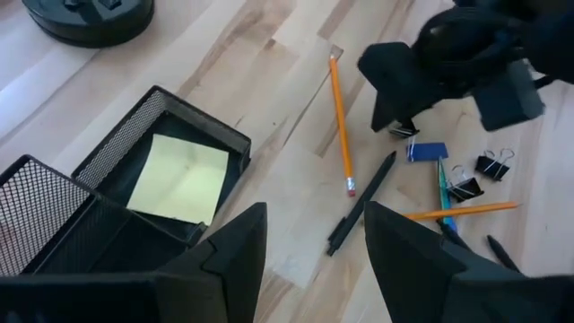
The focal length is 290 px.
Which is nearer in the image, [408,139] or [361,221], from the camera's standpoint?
[361,221]

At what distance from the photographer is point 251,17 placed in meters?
0.373

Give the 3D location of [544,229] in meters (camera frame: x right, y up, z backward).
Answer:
(0.302, -0.077, -0.339)

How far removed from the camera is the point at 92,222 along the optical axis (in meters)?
0.255

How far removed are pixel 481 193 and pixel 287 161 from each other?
21.4 centimetres

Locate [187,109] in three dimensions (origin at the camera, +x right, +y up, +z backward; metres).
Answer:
(-0.097, 0.051, -0.274)

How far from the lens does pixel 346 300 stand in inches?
10.76

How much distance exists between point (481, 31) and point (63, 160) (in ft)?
1.228

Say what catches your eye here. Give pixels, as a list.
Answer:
- black pen (363, 202)

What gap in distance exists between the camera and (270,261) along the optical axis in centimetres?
27.4

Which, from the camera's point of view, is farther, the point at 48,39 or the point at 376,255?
the point at 48,39

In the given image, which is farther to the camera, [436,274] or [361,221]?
[361,221]

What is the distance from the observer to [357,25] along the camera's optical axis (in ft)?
1.318

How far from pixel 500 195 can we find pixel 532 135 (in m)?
0.116

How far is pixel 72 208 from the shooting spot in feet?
0.839

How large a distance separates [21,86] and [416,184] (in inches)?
16.91

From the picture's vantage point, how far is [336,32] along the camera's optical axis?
390 millimetres

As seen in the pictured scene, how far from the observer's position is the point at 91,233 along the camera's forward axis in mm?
252
